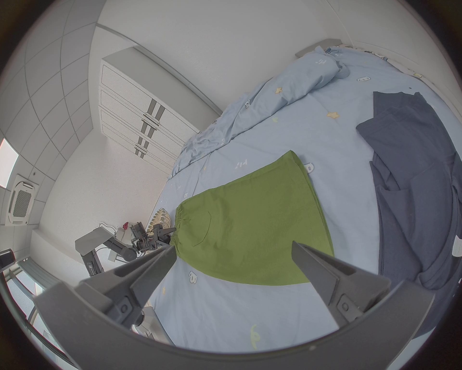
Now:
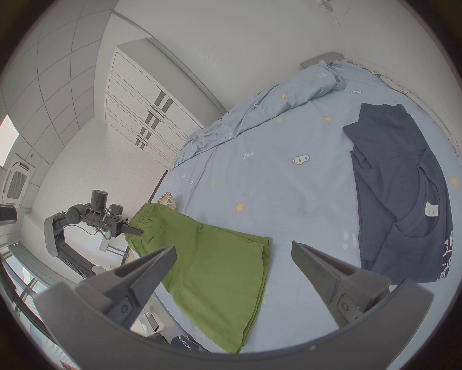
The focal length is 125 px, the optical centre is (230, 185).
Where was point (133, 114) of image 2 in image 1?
[128, 125]
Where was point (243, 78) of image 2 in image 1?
[236, 76]
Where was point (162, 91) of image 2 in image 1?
[153, 99]
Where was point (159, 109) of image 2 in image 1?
[152, 117]
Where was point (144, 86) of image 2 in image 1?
[134, 95]
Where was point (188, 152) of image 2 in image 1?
[183, 160]
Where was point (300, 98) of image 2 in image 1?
[297, 91]
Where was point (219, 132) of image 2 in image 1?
[211, 138]
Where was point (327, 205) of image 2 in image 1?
[336, 244]
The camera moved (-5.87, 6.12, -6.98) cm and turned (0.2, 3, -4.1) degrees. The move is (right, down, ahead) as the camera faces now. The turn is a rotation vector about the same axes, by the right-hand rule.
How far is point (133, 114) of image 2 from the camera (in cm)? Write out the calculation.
Match in image 1: (128, 125)
Lens distortion: too large to triangulate
Estimated depth ≈ 138.3 cm
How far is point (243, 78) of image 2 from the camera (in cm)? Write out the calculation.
Match in image 1: (236, 76)
Lens distortion: too large to triangulate
Estimated depth ≈ 120.4 cm
